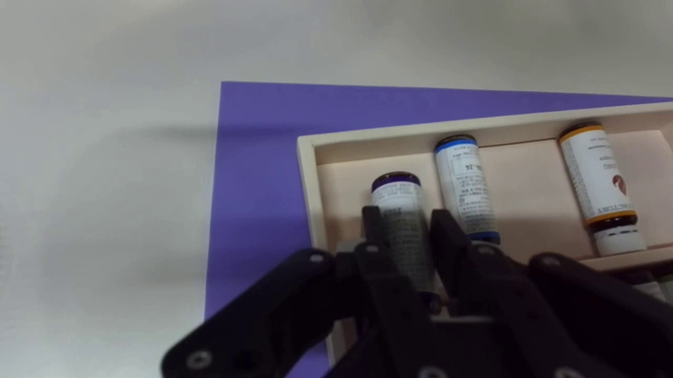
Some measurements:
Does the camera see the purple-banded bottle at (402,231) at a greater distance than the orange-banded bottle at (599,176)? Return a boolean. False
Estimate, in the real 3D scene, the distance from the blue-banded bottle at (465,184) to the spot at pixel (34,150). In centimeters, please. 23.1 centimeters
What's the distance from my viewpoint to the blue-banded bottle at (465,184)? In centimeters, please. 20.3 centimeters
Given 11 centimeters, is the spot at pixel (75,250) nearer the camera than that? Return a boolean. False
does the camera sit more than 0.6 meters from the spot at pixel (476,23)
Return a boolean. False
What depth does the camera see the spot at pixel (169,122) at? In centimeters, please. 22.4 centimeters
